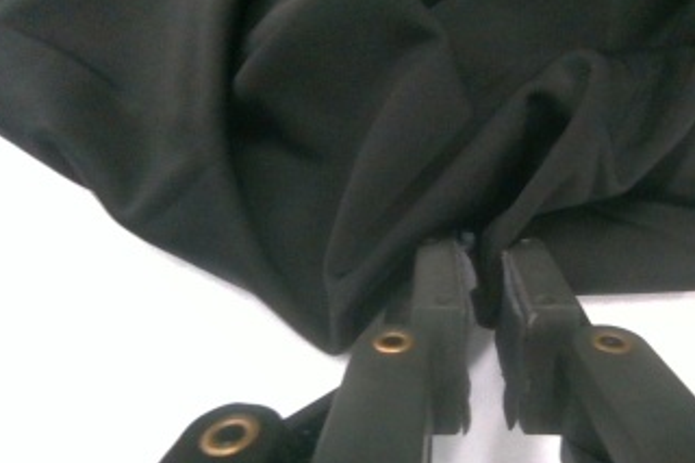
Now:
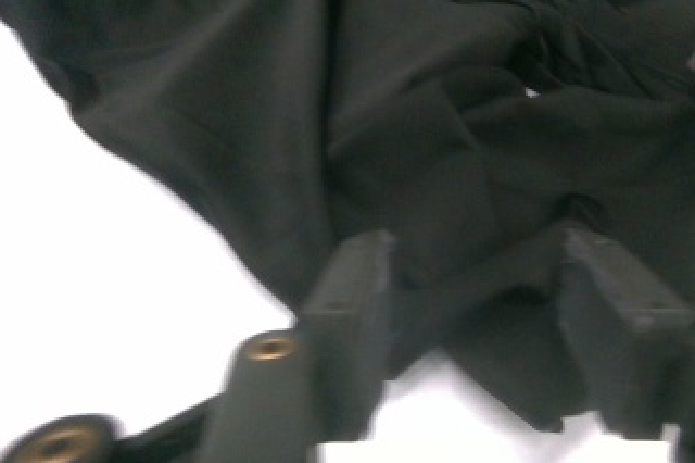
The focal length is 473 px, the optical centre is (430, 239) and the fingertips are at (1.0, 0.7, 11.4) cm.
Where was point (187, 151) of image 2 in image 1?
[40, 91]
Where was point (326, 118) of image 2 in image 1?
[240, 37]
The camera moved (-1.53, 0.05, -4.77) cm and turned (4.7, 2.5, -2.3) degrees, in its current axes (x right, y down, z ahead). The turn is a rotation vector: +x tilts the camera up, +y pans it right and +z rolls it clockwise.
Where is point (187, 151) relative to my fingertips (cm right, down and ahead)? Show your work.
In image 1: (40, 91)
Lens distortion: small
Without the rotation = (40, 91) rotated by (-4.7, -2.5, 2.3) degrees = (20, 112)
Disparity in x = 20 − 187 = -167 px
Pixels from centre = 20 − 430 = -410 px
Depth = (focal length × move right − pixels from centre × move ahead) ÷ disparity = (473 × (-1.53) − (-410) × (-4.77)) ÷ (-167) = (-723.69 − 1955.7) ÷ (-167) = -2679.39 ÷ (-167) = 16.0 cm
Right of the camera = (x − centre x) × depth ÷ focal length = (187 − 430) × 16.0 ÷ 473 = -8.2 cm
Down from the camera = (y − centre y) × depth ÷ focal length = (151 − 239) × 16.0 ÷ 473 = -3.0 cm
From the fingertips = (right, down, depth) − fingertips = (-8.2, -3.0, 16.0) − (1.0, 0.7, 11.4) = (-9.2, -3.7, 4.6) cm
Between the fingers? no
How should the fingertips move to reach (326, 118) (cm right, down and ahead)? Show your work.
In image 1: (240, 37)
Lens distortion: small
Without the rotation = (240, 37) rotated by (-4.7, -2.5, 2.3) degrees = (230, 71)
Disparity in x = 230 − 326 = -96 px
Pixels from centre = 230 − 430 = -200 px
Depth = (focal length × move right − pixels from centre × move ahead) ÷ disparity = (473 × (-1.53) − (-200) × (-4.77)) ÷ (-96) = (-723.69 − 954) ÷ (-96) = -1677.69 ÷ (-96) = 17.5 cm
Right of the camera = (x − centre x) × depth ÷ focal length = (326 − 430) × 17.5 ÷ 473 = -3.8 cm
Down from the camera = (y − centre y) × depth ÷ focal length = (118 − 239) × 17.5 ÷ 473 = -4.5 cm
From the fingertips = (right, down, depth) − fingertips = (-3.8, -4.5, 17.5) − (1.0, 0.7, 11.4) = (-4.8, -5.2, 6.1) cm
Between the fingers? no
